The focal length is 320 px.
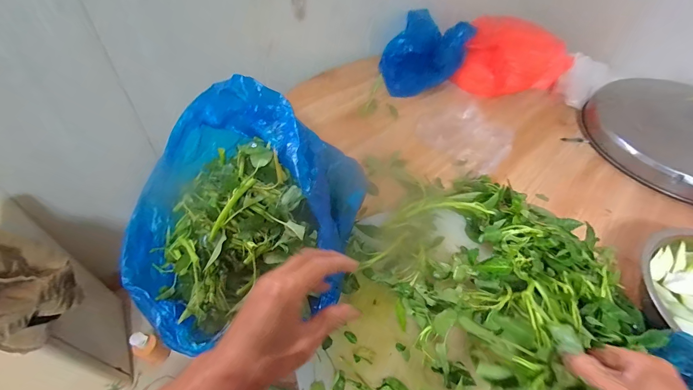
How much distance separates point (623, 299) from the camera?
0.440m

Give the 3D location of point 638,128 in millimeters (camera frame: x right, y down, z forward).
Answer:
(676, -154, 735)

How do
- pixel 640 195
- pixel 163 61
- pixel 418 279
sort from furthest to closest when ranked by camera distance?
pixel 163 61 > pixel 640 195 > pixel 418 279

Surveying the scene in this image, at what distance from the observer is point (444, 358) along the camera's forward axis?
0.397 m

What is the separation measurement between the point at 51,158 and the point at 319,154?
105.7 cm

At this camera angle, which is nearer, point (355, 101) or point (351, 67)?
point (355, 101)

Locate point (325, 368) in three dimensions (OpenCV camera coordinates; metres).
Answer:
(-0.026, 0.219, 0.400)

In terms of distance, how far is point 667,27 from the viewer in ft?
2.864

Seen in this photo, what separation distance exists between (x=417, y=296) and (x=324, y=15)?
2.456 feet

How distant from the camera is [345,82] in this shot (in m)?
0.896

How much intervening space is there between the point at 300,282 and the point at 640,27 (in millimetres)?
1232

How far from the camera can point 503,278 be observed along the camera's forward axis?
17.35 inches

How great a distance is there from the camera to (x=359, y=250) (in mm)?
468

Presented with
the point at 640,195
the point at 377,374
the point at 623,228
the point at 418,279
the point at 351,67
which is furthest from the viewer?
the point at 351,67

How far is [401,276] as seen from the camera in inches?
18.92

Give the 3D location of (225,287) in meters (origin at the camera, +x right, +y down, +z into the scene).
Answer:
(-0.150, 0.114, 0.394)

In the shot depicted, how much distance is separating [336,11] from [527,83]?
21.84 inches

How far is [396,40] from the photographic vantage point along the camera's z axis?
92.4cm

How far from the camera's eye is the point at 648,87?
0.839 m

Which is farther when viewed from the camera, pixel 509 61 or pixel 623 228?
pixel 509 61

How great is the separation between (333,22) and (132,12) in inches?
18.46

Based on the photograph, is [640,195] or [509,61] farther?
[509,61]

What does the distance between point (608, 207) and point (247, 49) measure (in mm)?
928
